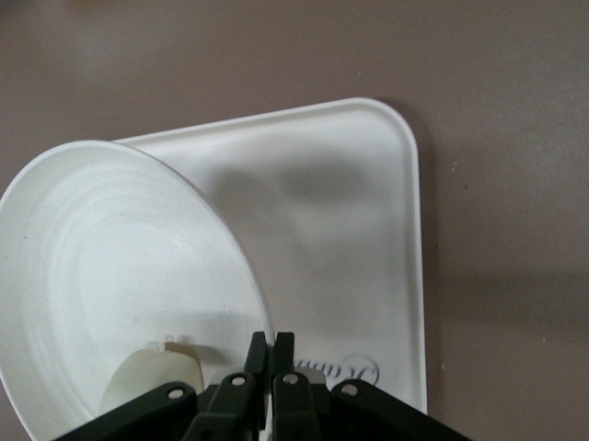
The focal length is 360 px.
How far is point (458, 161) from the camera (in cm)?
18.7
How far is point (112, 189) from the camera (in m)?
0.180
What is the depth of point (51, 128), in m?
0.322
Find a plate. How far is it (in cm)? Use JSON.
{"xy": [121, 264], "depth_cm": 19.5}
